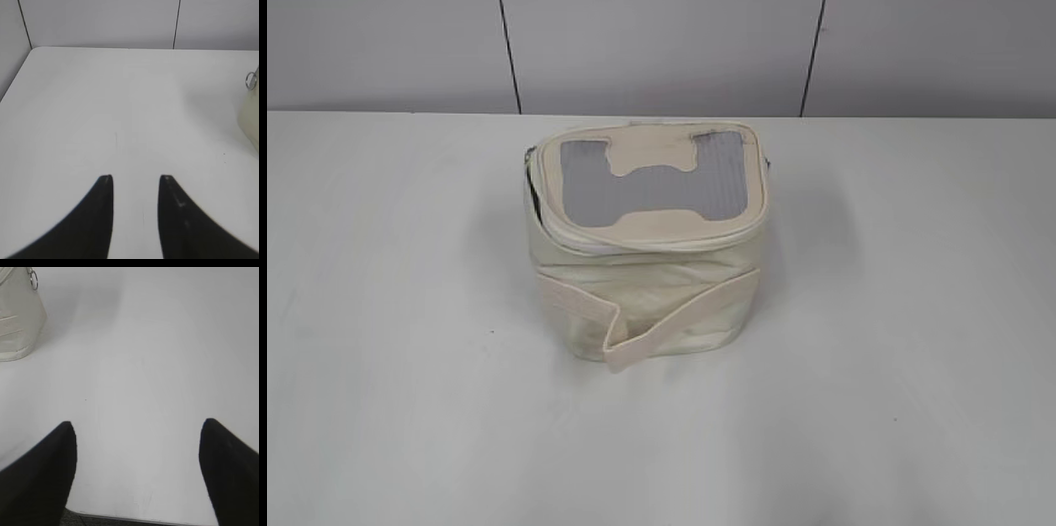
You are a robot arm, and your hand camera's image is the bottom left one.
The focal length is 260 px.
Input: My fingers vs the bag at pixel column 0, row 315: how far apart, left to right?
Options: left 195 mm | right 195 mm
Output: left 195 mm
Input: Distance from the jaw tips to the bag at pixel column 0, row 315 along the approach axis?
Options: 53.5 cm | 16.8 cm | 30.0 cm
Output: 30.0 cm
